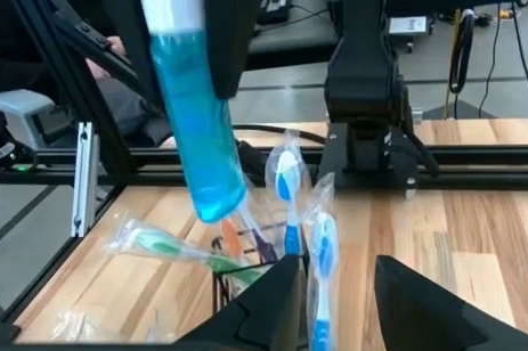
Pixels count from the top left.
> For the next grasp on the white cap, shift left or shift right?
left
> Report fingertip-to-blue tube range. Answer in centimeters. A rough figure will do. Leave out the unit.
7
> In the wrist-mounted camera's picture, how far above or below the tool's aim does the white cap appear (centimeters)? A rough figure will do.
7 up
> In the direction the fingers point, how far is the white cap ahead of the jaws (centimeters)? A rough figure will do. Leave out the unit.
3
